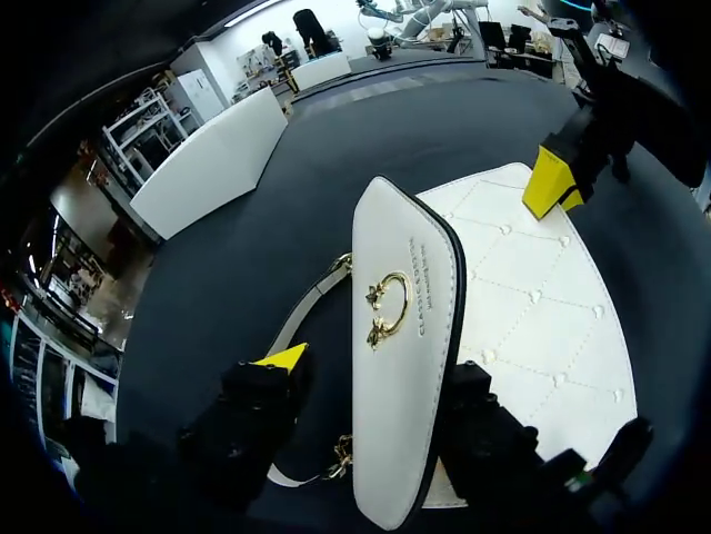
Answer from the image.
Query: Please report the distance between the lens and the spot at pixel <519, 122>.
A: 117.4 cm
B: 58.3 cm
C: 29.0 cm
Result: C: 29.0 cm
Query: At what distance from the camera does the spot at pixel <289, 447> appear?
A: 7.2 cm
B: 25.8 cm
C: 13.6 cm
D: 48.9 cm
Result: C: 13.6 cm
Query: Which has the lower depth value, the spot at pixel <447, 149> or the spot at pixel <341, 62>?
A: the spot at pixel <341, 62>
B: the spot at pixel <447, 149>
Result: B: the spot at pixel <447, 149>
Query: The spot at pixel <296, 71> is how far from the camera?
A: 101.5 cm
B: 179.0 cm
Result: A: 101.5 cm
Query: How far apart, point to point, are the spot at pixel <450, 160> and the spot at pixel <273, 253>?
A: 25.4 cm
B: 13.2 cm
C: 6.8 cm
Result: A: 25.4 cm
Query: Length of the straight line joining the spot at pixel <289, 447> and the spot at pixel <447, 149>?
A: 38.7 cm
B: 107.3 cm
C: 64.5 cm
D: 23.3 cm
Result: A: 38.7 cm
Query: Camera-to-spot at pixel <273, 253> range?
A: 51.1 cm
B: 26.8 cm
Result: B: 26.8 cm
